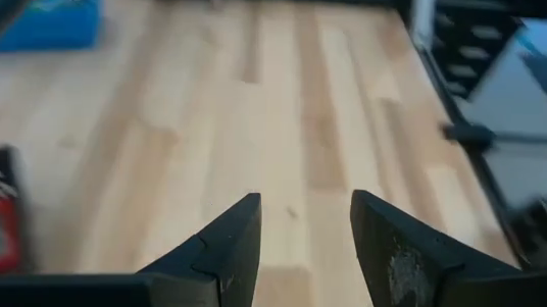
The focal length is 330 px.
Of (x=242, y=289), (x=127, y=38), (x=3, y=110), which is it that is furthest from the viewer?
(x=127, y=38)

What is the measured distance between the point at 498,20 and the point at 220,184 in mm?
567

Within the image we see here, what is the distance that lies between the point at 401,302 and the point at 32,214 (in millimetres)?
315

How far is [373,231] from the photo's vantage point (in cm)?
8.7

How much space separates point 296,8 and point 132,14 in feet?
0.831

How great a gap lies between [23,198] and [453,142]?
432mm

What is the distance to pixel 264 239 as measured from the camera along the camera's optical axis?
284 mm

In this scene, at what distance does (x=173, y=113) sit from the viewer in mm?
367

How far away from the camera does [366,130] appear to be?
0.374 meters

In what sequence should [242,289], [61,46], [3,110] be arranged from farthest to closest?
[61,46]
[3,110]
[242,289]

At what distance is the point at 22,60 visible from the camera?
405 millimetres

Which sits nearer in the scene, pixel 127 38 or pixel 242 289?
pixel 242 289

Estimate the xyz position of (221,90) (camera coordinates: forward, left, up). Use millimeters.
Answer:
(397, 62, 76)

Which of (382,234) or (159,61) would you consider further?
(159,61)

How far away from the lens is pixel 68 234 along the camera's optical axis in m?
0.274

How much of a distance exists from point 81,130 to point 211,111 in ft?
0.444

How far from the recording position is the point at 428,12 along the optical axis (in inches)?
19.04

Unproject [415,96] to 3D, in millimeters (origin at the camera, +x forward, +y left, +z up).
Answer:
(417, -182, 73)

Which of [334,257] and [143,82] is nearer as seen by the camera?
[334,257]

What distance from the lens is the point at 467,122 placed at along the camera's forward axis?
38.7cm

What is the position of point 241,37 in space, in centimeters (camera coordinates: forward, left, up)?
(47.0, 4.6, 16.7)

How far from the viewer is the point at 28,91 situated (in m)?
0.373

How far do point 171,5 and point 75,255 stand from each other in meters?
0.397
